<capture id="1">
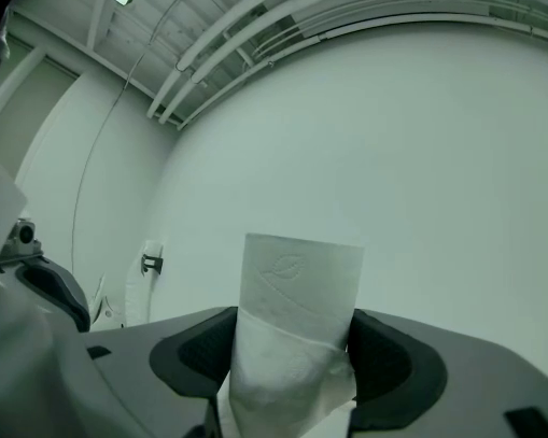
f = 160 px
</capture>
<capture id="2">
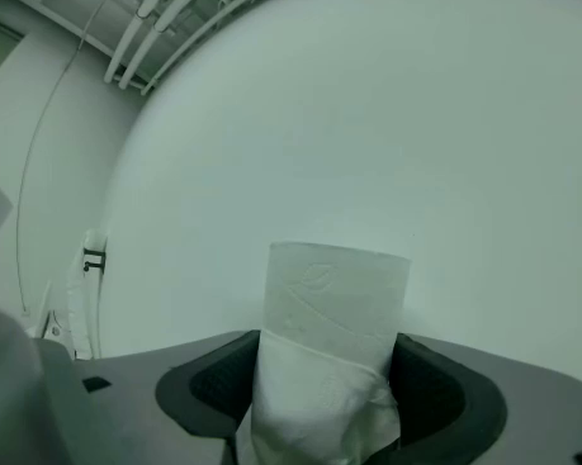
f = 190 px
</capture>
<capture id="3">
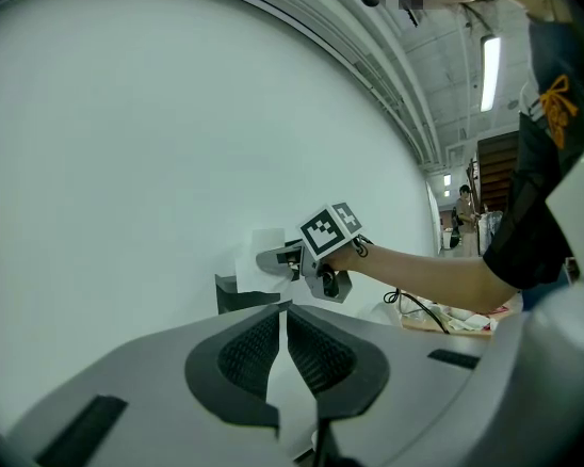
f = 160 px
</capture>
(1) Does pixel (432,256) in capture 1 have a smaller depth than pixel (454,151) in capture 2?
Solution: No.
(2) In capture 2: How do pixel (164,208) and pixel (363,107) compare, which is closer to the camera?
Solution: Pixel (363,107).
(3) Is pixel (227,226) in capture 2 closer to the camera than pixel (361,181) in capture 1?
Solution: Yes.
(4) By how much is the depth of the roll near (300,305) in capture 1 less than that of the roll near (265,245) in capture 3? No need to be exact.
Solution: 28 centimeters.
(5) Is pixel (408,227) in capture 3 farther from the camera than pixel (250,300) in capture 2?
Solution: Yes.
